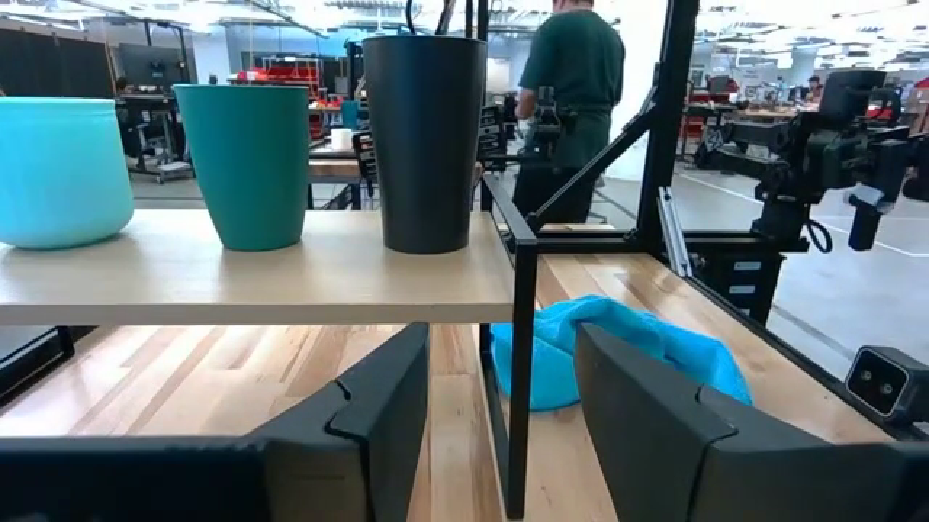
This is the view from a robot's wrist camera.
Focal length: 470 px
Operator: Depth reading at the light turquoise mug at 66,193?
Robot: roughly 285 mm
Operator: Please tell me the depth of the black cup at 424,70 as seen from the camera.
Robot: roughly 258 mm
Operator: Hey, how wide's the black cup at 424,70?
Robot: roughly 62 mm
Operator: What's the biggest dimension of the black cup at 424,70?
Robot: roughly 126 mm
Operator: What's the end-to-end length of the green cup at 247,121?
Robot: roughly 100 mm
